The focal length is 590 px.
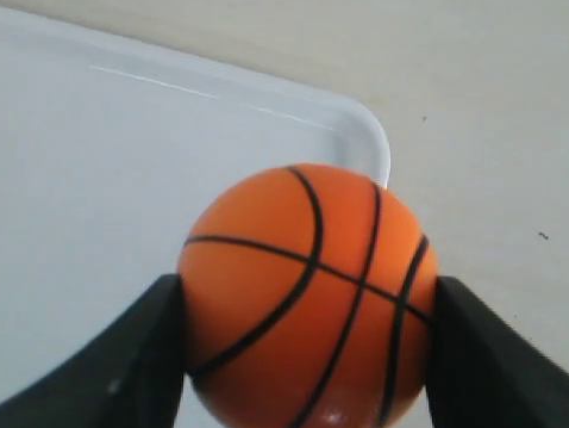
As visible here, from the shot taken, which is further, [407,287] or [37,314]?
[37,314]

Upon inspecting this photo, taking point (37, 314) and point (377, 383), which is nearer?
point (377, 383)

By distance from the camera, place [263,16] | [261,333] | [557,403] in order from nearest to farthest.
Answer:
[557,403] < [261,333] < [263,16]

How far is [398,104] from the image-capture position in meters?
0.276

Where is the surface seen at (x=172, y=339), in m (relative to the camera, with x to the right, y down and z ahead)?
(-0.019, 0.021, 0.104)

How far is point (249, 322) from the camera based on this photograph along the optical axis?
10.4 cm

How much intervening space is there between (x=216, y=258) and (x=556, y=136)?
0.225 m

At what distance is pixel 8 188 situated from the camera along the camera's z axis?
276 millimetres

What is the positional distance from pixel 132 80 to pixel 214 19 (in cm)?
4.8

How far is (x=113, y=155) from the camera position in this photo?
27.5cm

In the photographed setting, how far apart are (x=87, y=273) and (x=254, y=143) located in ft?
0.316

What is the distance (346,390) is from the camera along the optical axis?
0.104m

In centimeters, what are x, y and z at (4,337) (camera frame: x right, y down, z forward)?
(-12.6, 5.5, 28.0)

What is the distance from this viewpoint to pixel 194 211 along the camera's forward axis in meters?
0.277

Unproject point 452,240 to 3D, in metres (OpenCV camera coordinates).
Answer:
(0.080, 0.012, 0.279)

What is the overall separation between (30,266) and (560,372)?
0.247m

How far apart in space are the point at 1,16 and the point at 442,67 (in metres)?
0.206

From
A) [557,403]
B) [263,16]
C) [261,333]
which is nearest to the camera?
[557,403]

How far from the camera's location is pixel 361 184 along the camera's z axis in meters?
0.116

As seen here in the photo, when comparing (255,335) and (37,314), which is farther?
(37,314)

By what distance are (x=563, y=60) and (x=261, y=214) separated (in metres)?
0.229

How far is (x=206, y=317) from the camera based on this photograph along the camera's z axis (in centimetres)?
10.8

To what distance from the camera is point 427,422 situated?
28.4 cm
